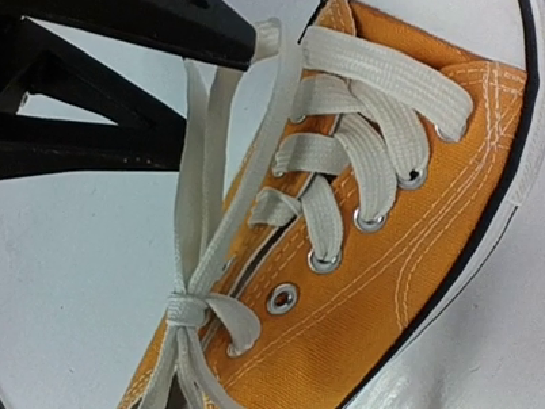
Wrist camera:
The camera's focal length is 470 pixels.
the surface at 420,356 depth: 15.5 centimeters.
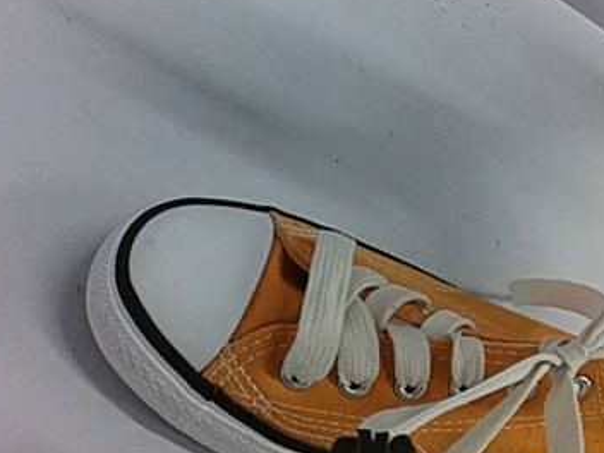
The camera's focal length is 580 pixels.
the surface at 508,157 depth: 32.6 centimeters.
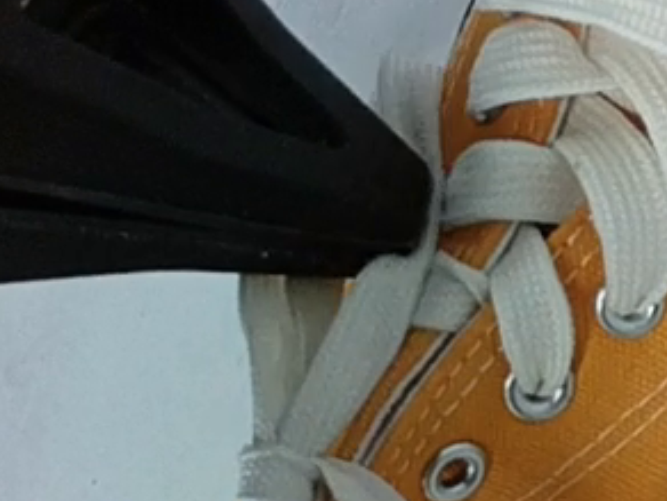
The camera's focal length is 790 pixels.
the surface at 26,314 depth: 29.3 centimeters.
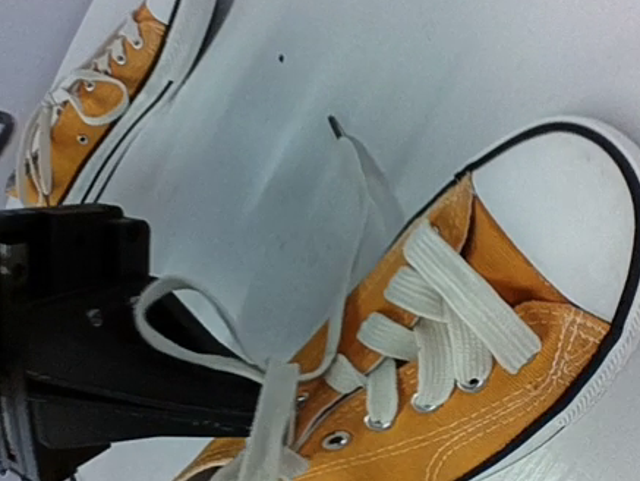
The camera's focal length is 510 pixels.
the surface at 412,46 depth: 22.9 centimeters.
